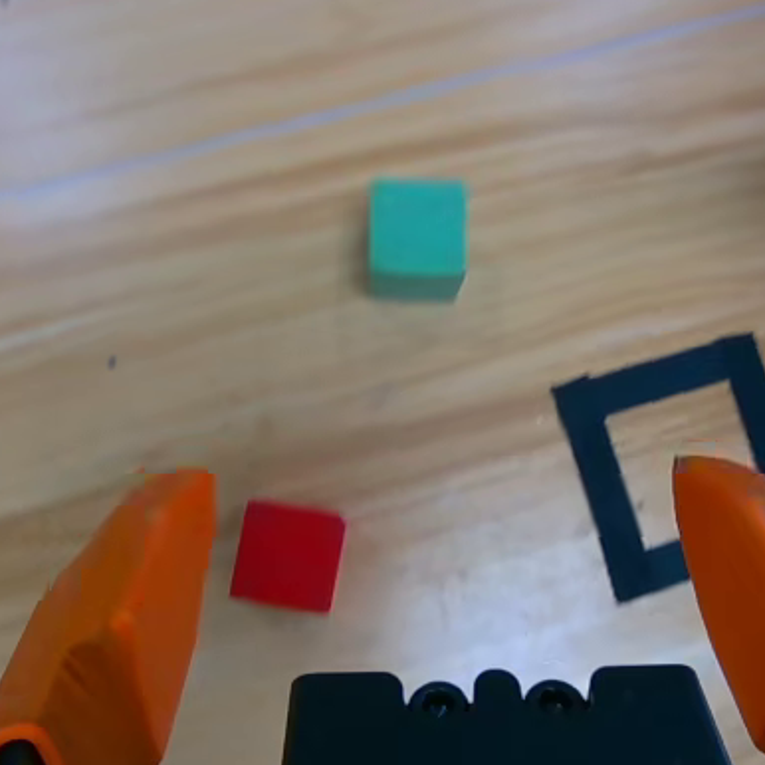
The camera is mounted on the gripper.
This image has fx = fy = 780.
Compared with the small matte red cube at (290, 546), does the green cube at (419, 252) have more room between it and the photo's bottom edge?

Yes.

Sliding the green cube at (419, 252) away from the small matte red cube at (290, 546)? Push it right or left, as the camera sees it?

Right.

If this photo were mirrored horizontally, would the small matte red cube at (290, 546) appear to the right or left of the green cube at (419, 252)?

Right.

